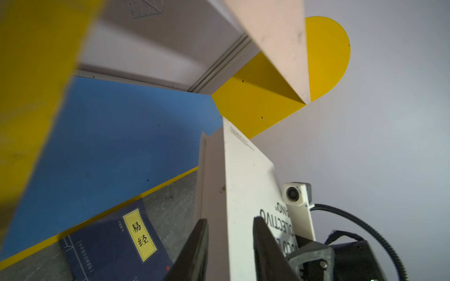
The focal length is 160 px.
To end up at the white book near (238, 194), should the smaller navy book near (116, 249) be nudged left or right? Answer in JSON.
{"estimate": "right"}

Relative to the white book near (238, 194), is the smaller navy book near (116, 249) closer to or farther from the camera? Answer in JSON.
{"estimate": "farther"}

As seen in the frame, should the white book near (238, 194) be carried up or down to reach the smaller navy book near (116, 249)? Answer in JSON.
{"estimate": "down"}

